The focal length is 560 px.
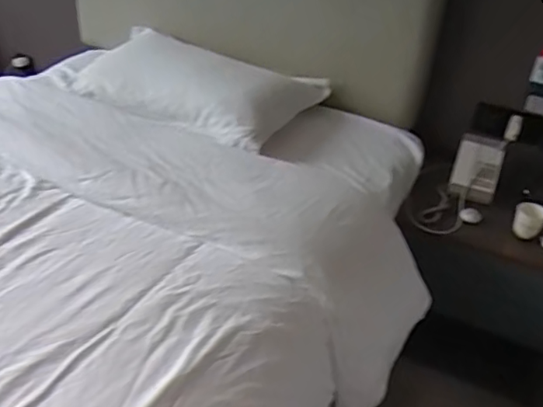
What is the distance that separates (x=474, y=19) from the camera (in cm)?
167.8

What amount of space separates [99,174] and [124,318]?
0.44 meters

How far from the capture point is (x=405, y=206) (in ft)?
5.18

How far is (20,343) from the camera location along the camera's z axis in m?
0.97

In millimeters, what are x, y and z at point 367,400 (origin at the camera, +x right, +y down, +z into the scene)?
(215, 440, 1260)

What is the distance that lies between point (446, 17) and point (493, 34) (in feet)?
0.51

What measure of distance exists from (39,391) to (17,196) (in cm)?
56.5

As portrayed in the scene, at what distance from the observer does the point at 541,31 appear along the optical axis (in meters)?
1.63

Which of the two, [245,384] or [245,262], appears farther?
[245,262]

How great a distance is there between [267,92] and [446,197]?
606 mm

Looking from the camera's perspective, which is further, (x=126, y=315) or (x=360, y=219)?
(x=360, y=219)

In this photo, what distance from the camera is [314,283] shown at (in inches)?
45.23

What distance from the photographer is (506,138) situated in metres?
1.71

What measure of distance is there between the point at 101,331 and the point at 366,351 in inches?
21.85

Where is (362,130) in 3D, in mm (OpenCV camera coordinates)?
(286, -228, 1772)

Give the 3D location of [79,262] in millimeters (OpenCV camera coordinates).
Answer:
(-393, 120, 1156)

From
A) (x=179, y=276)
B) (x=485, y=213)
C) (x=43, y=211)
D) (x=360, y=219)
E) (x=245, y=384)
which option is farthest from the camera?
(x=485, y=213)

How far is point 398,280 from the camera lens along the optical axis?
1.37 meters

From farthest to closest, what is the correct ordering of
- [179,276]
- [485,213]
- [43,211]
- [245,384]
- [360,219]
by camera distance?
[485,213] > [360,219] > [43,211] > [179,276] > [245,384]

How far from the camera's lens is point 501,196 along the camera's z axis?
160.7cm

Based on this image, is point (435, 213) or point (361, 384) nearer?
point (361, 384)

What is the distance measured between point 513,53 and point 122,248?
1257 mm

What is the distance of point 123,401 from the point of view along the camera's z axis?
0.87 meters
